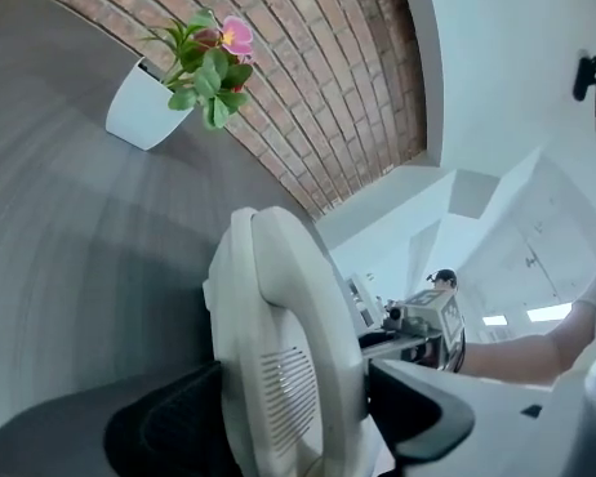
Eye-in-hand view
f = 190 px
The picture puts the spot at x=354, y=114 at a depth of 0.643 meters.
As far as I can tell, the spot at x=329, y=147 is 0.724 meters from the camera.
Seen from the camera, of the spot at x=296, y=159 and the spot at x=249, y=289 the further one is the spot at x=296, y=159.
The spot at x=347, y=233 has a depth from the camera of 0.906 meters.
